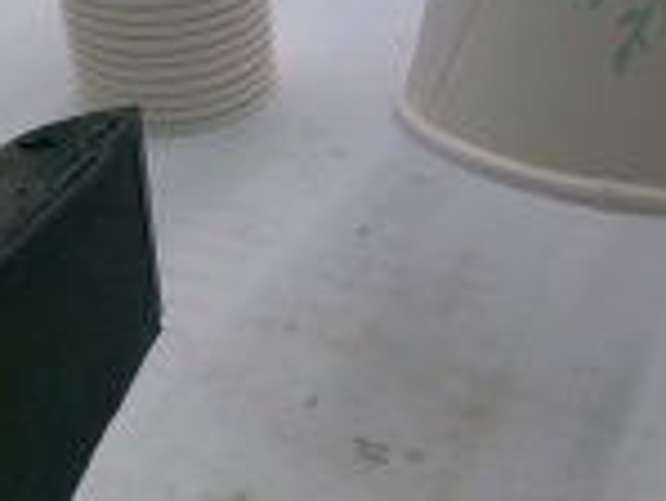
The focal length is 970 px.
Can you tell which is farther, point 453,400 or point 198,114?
point 198,114

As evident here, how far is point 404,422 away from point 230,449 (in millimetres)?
41

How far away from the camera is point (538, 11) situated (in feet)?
0.440

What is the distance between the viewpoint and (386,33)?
409 millimetres

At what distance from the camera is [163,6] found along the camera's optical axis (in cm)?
31.9

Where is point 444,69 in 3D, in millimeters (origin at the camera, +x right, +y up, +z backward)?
(17, 28, -147)

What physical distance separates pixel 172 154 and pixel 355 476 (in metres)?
0.152

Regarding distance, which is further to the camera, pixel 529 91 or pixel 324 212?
pixel 324 212

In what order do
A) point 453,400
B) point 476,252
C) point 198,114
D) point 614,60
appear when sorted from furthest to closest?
point 198,114 > point 476,252 > point 453,400 > point 614,60

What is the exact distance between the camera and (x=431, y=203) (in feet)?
1.008

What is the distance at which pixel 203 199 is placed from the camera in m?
0.315

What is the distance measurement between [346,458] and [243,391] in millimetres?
34

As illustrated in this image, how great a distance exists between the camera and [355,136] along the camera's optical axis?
1.122 feet

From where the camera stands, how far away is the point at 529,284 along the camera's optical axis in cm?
27.5

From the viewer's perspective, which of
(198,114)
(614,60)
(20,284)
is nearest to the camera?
(20,284)

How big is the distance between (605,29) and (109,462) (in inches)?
6.14

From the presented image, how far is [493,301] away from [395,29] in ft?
0.599

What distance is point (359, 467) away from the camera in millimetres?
227

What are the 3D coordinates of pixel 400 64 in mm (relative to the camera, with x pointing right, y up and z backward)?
(27, 75, -386)

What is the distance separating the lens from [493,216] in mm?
301

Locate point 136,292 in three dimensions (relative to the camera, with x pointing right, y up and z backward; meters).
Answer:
(-0.019, -0.004, -0.100)

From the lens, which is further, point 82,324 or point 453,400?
point 453,400
